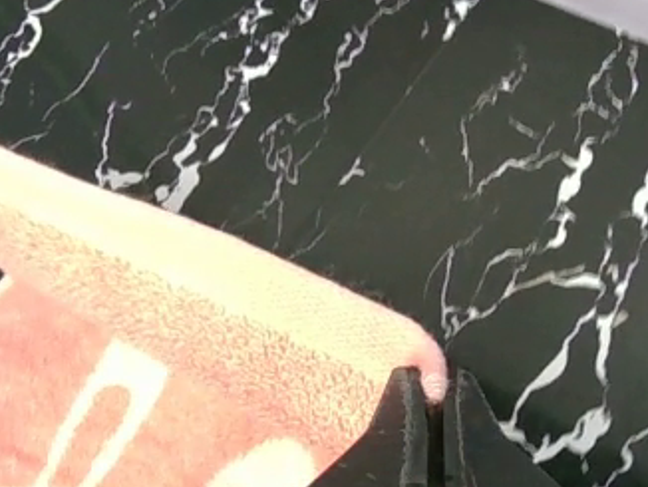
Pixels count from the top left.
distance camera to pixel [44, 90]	43.5 cm
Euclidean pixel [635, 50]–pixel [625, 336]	14.8 cm
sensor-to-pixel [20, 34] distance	45.6 cm
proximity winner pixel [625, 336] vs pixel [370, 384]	pixel [370, 384]
